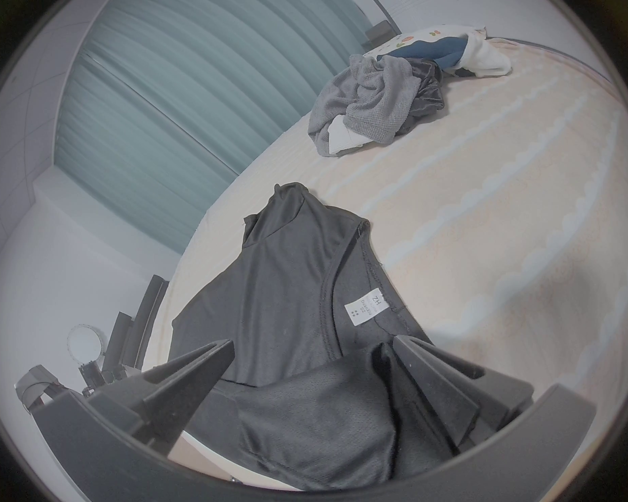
- Could you figure out which of the spot at <297, 95> and the spot at <288, 334> is farther away? Reply in plain English.
- The spot at <297, 95>, it's more distant.
- Find the depth of the spot at <413, 312>. Reply in plain English.
- Somewhere near 0.114 m.
- Camera-to-spot at <288, 239> range? Reply in plain English.
- 0.260 m, roughly.
- What is the distance between the camera and the spot at <244, 327>? Reply in plain English.
- I'd say 0.219 m.
- Depth of the spot at <342, 149> from the viewer? Reply in plain English.
- About 0.289 m from the camera.
- How far back from the lens is the spot at <344, 192>? Reply in plain English.
- It's 0.242 m away.
